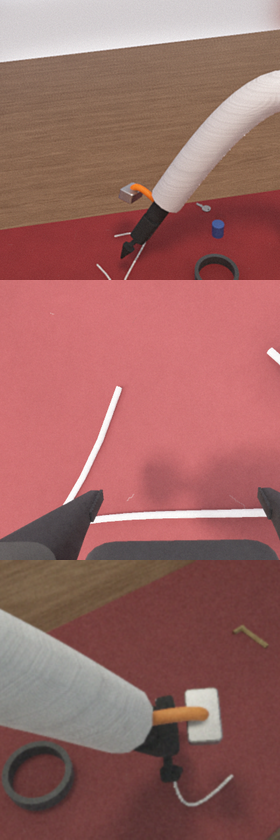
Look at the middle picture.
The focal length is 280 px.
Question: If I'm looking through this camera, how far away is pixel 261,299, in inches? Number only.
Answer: 5.8

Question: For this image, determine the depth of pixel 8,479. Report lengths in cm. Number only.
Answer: 21.1

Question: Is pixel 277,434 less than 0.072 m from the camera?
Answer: no

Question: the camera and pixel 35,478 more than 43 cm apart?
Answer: no

